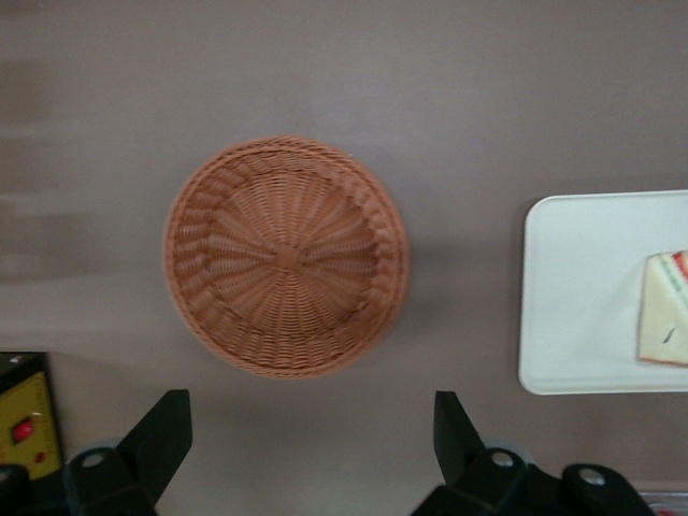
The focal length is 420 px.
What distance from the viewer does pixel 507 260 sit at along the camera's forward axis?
1.747 ft

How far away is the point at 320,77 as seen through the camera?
19.60 inches

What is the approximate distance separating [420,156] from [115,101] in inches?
15.17

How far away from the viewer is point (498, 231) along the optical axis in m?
0.525

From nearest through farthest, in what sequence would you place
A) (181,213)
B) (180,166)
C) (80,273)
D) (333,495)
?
(181,213)
(180,166)
(80,273)
(333,495)

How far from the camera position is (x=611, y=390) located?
22.03 inches

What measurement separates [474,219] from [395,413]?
0.946 ft

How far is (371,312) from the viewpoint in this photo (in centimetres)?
52.0

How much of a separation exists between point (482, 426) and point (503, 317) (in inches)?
6.37

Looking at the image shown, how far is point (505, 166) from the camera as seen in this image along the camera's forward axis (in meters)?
0.508

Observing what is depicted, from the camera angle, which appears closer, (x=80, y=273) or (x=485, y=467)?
(x=485, y=467)

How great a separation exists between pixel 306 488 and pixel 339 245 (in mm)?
373

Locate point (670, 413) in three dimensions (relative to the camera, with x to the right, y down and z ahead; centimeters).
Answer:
(44.0, 20.4, 56.5)

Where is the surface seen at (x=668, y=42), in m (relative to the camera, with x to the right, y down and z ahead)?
(0.363, -0.250, 0.472)

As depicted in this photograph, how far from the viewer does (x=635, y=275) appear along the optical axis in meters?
0.527

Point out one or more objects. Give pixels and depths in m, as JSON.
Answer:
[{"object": "sandwich", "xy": [663, 312], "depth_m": 0.535}, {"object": "tray", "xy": [581, 290], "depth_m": 0.534}, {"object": "basket", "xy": [285, 256], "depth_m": 0.532}]

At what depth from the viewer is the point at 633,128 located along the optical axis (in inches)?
19.37

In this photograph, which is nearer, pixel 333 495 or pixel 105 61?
pixel 105 61
